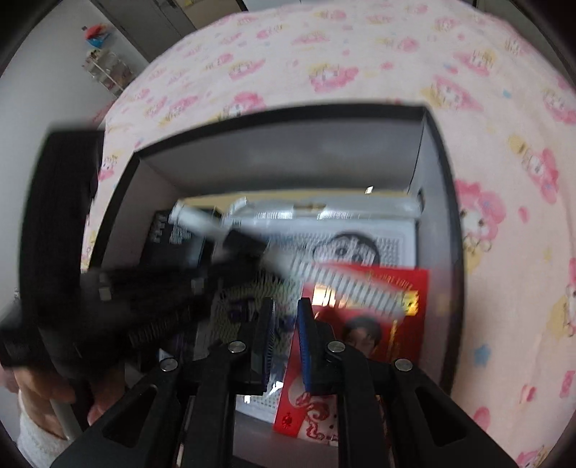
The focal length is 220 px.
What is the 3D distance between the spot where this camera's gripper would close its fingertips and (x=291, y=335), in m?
0.037

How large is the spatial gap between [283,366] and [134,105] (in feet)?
2.650

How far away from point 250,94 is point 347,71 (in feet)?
0.544

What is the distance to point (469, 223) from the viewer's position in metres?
0.152

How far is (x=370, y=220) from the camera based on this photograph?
0.160 m

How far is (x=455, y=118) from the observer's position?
0.592 feet

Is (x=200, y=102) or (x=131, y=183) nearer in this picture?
(x=131, y=183)

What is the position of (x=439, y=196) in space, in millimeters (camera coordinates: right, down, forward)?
(92, -30, 107)

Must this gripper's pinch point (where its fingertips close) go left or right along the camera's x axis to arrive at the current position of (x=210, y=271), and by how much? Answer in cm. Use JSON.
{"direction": "left", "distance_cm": 4.7}

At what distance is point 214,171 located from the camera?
0.223m

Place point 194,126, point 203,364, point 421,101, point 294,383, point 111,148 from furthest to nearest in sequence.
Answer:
point 111,148 → point 194,126 → point 421,101 → point 294,383 → point 203,364

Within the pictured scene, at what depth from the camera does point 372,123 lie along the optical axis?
5.16 inches

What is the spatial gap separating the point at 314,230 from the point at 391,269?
66 mm

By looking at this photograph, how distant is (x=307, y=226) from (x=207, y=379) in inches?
5.36

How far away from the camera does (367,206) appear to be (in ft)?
0.563

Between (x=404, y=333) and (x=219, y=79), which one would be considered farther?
(x=219, y=79)

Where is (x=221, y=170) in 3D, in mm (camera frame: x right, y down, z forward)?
(-68, -80, 221)

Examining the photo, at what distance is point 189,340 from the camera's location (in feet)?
0.579

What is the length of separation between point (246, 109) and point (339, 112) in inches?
8.90

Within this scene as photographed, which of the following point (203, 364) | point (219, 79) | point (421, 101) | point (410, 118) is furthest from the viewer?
point (219, 79)

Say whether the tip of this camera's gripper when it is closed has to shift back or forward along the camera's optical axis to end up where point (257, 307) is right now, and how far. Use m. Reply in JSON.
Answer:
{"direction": "forward", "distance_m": 0.040}

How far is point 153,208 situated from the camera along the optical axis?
24.4 centimetres

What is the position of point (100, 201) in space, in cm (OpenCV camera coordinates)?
(-42.1, -10.1, 36.9)

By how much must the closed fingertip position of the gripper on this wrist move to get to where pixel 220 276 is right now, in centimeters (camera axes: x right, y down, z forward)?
(-4.2, -1.8, 0.6)

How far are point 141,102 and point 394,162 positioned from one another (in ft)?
2.490

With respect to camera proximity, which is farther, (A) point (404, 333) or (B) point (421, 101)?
(B) point (421, 101)

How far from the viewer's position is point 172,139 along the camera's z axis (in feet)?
0.603
